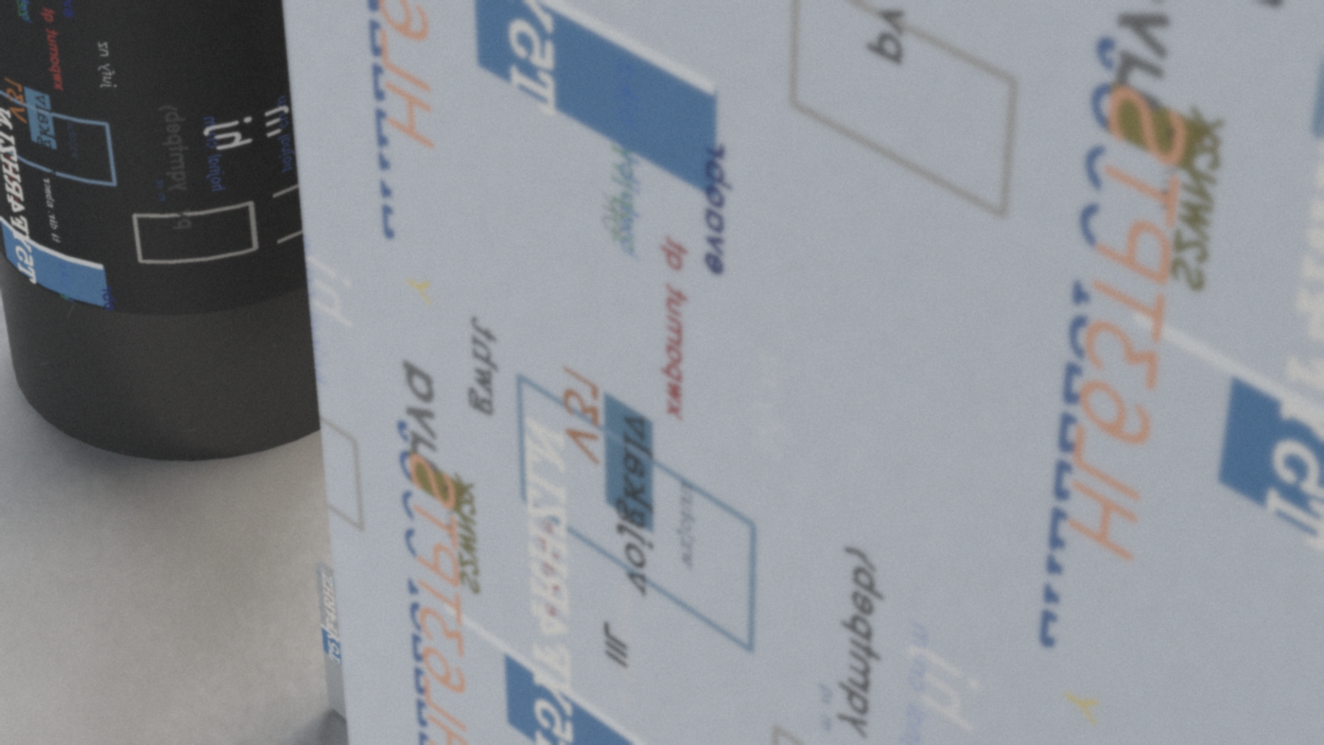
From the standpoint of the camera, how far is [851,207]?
1.105 ft

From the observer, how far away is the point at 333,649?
621mm

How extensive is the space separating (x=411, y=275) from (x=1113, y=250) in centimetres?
12.2

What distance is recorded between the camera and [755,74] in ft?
1.110

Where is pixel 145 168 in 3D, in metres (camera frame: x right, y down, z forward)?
(-0.105, -0.041, 0.647)

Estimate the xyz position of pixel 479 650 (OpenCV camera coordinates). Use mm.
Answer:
(-25, 38, 438)

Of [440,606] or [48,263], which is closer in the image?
[440,606]

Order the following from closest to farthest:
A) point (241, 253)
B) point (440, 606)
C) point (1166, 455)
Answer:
1. point (1166, 455)
2. point (440, 606)
3. point (241, 253)

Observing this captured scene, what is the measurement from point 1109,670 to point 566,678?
104mm

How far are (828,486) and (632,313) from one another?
1.28 inches

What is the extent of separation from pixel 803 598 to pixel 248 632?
29.5 centimetres

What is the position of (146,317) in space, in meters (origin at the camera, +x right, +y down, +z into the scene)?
(-0.109, -0.012, 0.671)

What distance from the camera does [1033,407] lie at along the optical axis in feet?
1.083

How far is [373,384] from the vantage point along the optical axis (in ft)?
1.398

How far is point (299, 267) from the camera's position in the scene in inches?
26.55

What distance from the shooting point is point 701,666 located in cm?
39.9

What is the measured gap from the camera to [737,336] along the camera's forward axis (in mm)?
362

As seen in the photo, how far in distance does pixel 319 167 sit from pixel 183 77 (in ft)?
0.759

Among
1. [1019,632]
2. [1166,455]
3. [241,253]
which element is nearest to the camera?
[1166,455]

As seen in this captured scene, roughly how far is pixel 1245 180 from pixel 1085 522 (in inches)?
2.05

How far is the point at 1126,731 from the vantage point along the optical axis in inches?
13.51

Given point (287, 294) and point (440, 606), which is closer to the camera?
point (440, 606)
